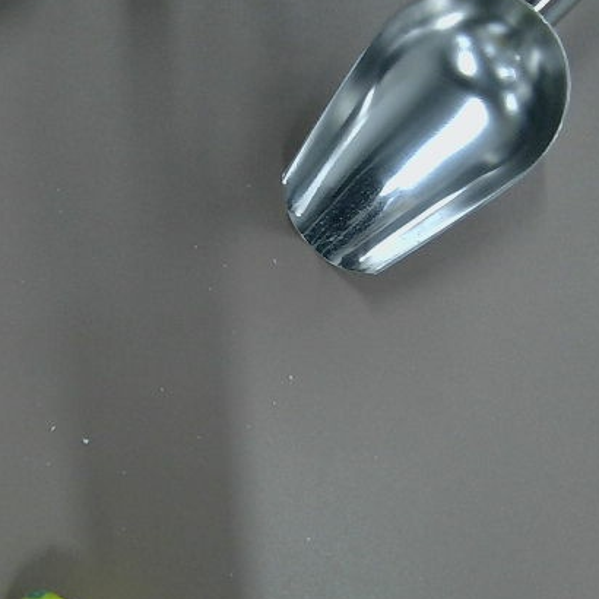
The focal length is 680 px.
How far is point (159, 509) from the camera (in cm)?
36.6
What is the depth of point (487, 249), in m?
0.350
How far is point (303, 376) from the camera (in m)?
0.359
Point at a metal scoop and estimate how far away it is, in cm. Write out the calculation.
Pixel: (452, 105)
Opposite edges: (379, 32), (539, 157)
Apparent size = sqrt((539 - 379)^2 + (157 - 32)^2) = 203 px
Real size ≈ 9.7 cm
Depth = focal length * real size / apparent size = 680 * 9.7 / 203 = 32.5 cm
